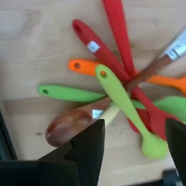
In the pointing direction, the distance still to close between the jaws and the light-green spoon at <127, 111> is 87 millimeters.
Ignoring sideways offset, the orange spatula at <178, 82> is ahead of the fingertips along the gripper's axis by 117 millimeters.
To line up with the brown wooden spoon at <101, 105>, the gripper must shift left.
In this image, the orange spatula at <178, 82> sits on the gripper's right.
